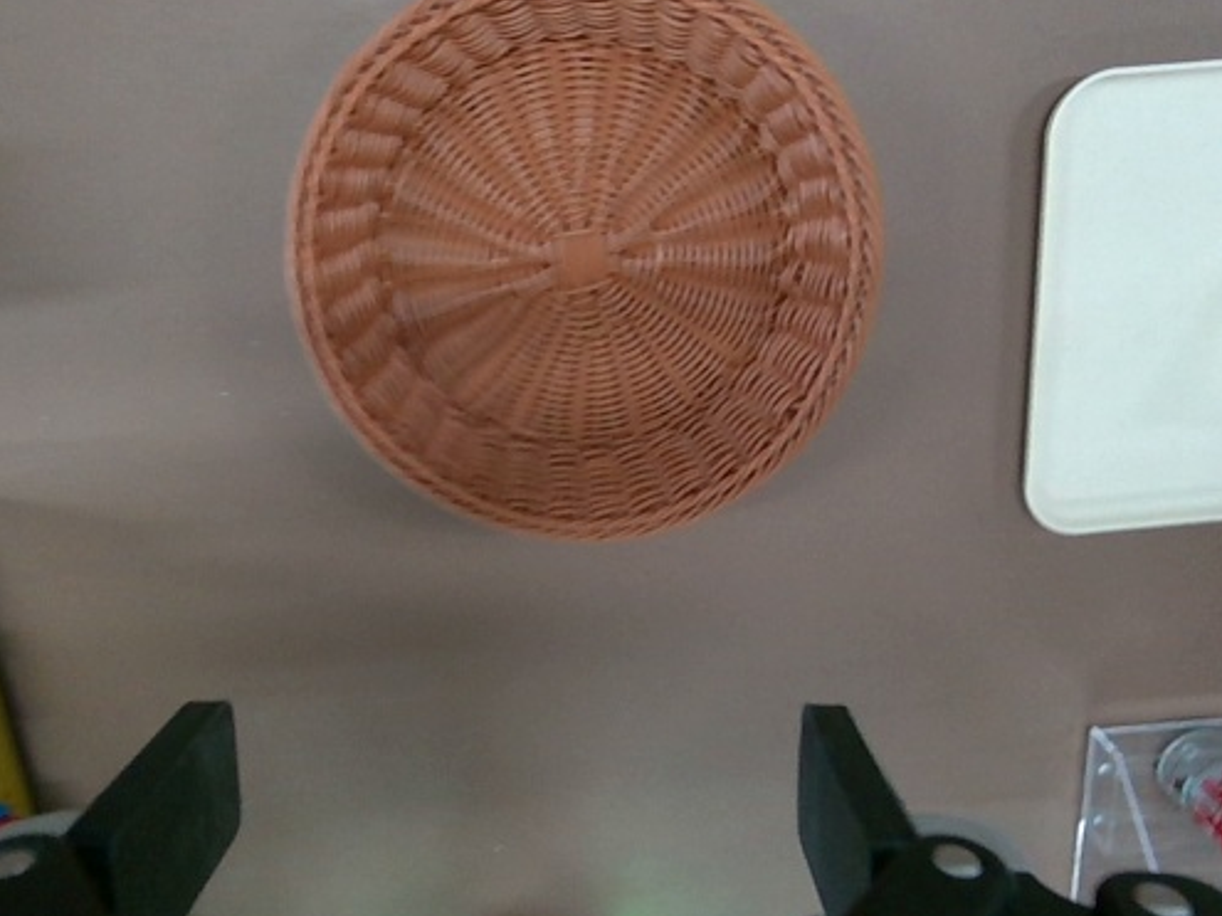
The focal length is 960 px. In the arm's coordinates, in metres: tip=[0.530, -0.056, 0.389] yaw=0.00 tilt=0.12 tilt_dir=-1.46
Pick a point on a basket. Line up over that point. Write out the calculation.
Basket: pixel (583, 243)
Where the gripper would land: (560, 316)
Gap right in the picture ≈ 0.013 m
Gap up in the picture ≈ 0.039 m
Picture right, in the arm's axes = (cos(yaw), sin(yaw)) = (cos(0.00), sin(0.00)) = (1.000, 0.000)
Picture up, in the arm's axes = (-sin(yaw), cos(yaw)) = (0.000, 1.000)
Move = gap right * picture right + gap up * picture up = 0.013 * (1.000, 0.000) + 0.039 * (0.000, 1.000) = (0.013, 0.039) m
New position = tip + move = (0.530, -0.056) + (0.013, 0.039) = (0.543, -0.017) m
Distance to move = sqrt(0.013^2 + 0.039^2) = 0.041 m
Already lined up (within 0.02 m)? 0.041 >= 0.02, so no
